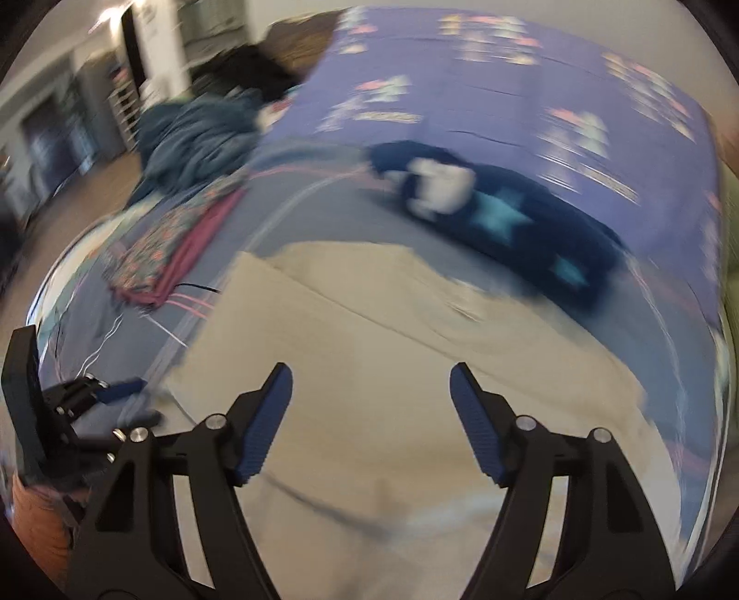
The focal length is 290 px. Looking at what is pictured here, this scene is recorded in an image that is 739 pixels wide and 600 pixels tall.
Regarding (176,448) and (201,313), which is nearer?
(176,448)

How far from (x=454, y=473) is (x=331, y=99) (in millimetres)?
949

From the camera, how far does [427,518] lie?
0.15 meters

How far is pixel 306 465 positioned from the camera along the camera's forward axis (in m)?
0.18

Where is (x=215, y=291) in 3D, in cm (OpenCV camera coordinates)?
(-17.6, -0.2, 28.9)

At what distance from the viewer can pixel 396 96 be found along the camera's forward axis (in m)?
0.66

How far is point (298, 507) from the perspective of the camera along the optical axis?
0.509 ft

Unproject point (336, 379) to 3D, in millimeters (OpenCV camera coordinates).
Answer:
(-27, 68, 217)

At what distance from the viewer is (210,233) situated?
44.6 centimetres

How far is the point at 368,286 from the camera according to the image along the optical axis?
270 mm

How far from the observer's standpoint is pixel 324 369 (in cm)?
22.3

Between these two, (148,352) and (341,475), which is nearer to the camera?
(341,475)

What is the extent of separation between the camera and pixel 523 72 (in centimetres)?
53.5

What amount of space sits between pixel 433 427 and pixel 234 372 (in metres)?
0.17

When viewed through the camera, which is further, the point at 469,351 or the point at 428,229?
the point at 428,229

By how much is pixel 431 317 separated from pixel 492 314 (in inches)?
2.36

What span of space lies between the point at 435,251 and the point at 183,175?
73.4 cm
